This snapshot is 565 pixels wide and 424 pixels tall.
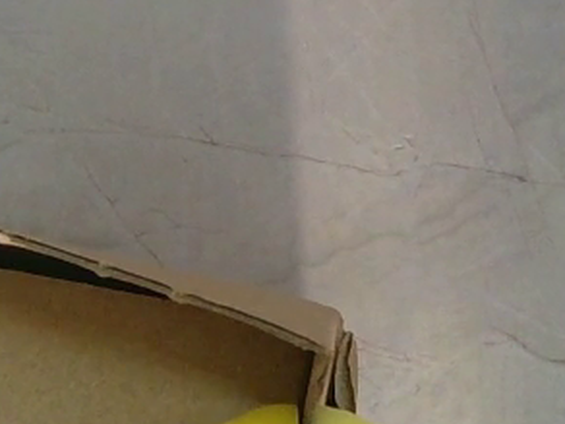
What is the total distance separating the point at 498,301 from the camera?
0.223m

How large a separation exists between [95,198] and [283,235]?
2.57 inches

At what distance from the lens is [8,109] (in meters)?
0.263

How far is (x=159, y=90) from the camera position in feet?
0.822

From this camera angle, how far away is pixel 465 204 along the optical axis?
0.743 feet

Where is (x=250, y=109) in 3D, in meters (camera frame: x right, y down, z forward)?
(-0.010, -0.033, 0.243)

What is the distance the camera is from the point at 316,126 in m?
0.238

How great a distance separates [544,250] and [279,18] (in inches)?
4.27

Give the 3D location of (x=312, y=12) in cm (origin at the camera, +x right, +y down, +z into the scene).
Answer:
(1.0, -6.4, 23.9)

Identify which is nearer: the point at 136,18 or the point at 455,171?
the point at 455,171

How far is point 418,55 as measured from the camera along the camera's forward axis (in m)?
0.231

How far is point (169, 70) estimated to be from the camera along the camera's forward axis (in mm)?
250

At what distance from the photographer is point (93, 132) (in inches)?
10.04

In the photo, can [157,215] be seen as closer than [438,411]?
No

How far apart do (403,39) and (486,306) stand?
84mm

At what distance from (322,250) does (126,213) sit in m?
0.066

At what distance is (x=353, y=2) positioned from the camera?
0.776ft

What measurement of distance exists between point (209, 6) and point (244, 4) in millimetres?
12

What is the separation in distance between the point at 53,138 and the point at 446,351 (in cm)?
14.6

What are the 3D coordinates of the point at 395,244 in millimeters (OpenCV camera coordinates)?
(34, 10, 231)

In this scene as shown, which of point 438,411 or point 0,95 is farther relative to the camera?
point 0,95
